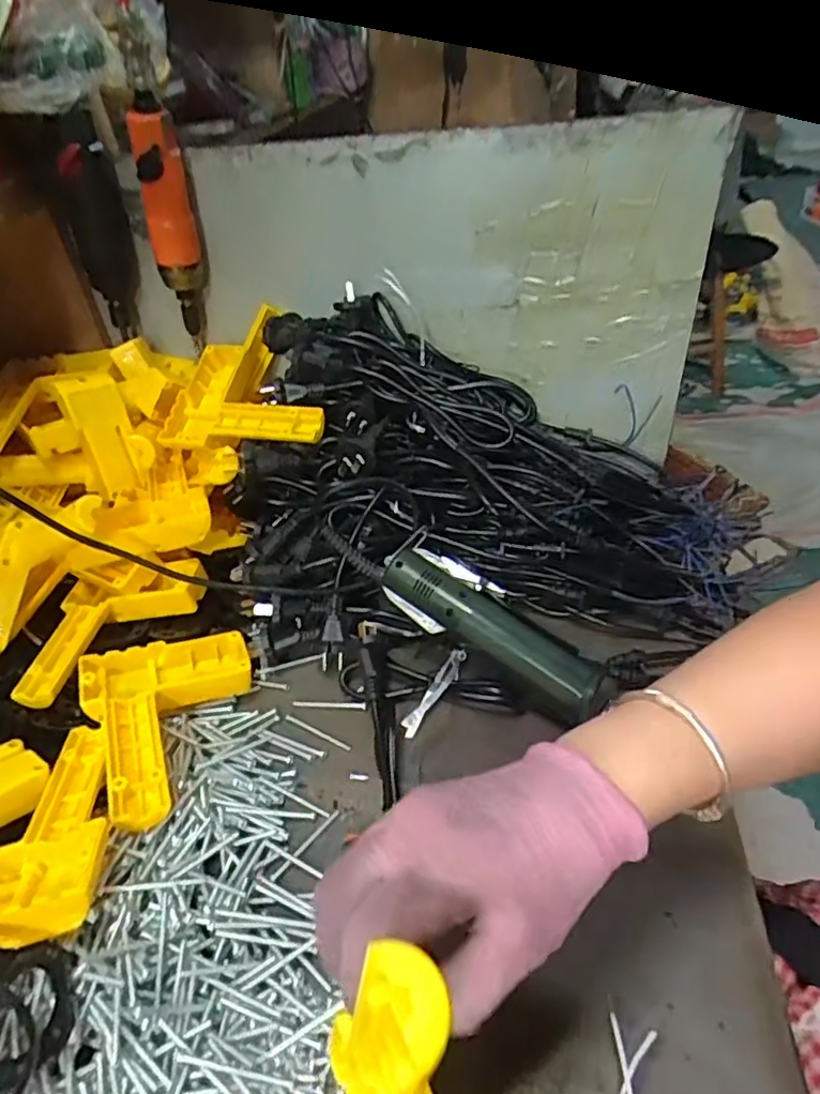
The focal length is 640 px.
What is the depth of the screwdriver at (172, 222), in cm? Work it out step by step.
Edge pixels: (146, 91), (200, 352)
Actual size parallel to the image plane ≈ 24.1 cm
Size in the image = sqrt((200 - 146)^2 + (352 - 91)^2) = 267 px
Distance from the camera = focal length * actual size / size in the image = 640 * 24.1 / 267 = 57.8 cm
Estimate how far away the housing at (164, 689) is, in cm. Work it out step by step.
Edge pixels: (152, 642), (152, 828)
Actual size parallel to the image plane ≈ 12.8 cm
Size in the image = 828 - 642 = 186 px
Distance from the camera = focal length * actual size / size in the image = 640 * 12.8 / 186 = 44.0 cm
